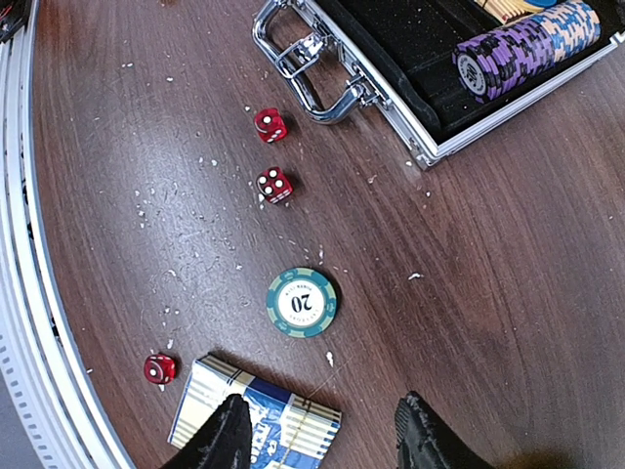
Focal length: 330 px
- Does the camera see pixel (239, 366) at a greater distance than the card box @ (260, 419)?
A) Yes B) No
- A
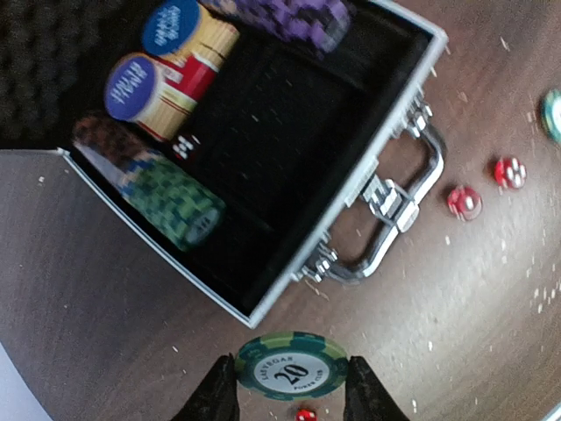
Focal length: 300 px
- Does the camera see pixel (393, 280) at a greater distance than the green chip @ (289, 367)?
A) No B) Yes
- B
